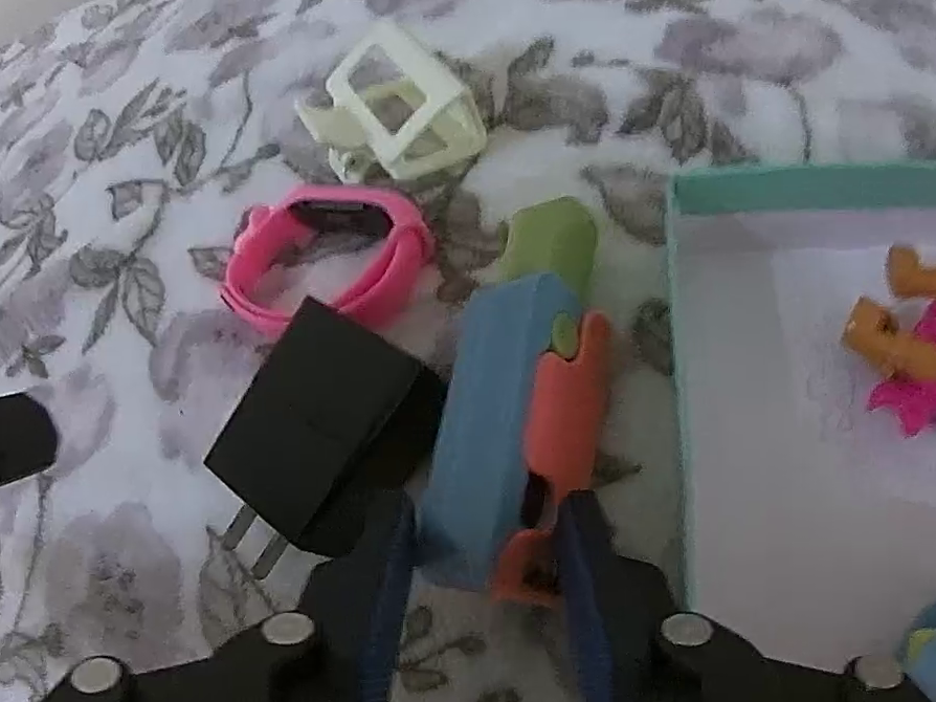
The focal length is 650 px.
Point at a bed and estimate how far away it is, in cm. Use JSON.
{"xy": [730, 39], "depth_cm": 20.4}
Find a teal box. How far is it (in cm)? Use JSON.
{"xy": [683, 397], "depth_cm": 12.3}
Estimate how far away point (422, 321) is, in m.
0.180
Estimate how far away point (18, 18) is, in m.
0.438
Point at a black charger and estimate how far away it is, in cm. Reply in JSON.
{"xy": [327, 429], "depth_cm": 13.9}
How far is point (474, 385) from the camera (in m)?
0.130
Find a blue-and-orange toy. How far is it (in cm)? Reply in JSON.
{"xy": [520, 429], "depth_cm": 12.2}
